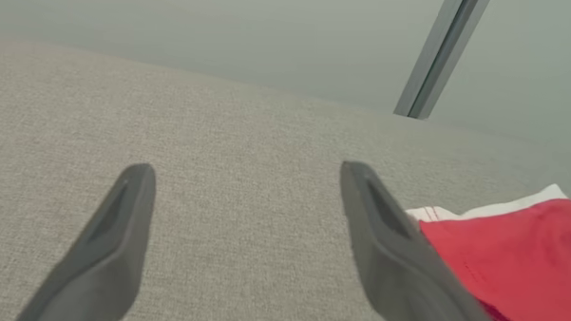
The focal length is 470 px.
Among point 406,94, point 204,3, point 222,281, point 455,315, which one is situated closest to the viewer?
point 455,315

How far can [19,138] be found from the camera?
28.3cm

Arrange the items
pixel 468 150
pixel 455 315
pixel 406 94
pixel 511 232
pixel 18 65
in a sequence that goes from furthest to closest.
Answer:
1. pixel 406 94
2. pixel 468 150
3. pixel 18 65
4. pixel 511 232
5. pixel 455 315

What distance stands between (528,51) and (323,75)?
341 millimetres

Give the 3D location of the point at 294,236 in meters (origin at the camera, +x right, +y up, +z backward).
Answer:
(0.004, -0.043, -0.274)

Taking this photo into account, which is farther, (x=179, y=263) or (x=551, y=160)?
(x=551, y=160)

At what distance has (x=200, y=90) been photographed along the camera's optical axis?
408 millimetres

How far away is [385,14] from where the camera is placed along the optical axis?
2.345 ft

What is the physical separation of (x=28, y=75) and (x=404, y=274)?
14.34 inches

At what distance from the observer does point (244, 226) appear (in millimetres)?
270

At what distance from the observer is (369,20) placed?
2.348 feet

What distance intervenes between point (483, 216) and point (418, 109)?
0.577 meters

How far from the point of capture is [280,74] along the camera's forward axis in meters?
0.752

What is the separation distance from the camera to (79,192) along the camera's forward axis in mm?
257

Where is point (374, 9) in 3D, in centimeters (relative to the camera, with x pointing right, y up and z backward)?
(13.5, 22.9, -70.8)

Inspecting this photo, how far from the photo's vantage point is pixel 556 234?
0.271 m

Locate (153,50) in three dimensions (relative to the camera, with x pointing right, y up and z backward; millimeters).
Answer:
(-204, 168, -703)

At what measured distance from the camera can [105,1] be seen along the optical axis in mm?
652

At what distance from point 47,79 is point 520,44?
718 millimetres

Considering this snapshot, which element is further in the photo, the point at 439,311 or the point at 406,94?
the point at 406,94

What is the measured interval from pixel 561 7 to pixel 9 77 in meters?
0.780

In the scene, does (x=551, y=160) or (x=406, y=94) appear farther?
(x=406, y=94)

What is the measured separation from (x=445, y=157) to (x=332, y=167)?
0.421 feet
